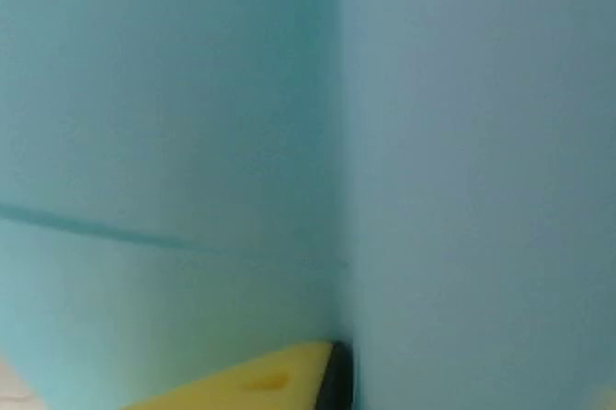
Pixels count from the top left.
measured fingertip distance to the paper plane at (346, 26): 5cm
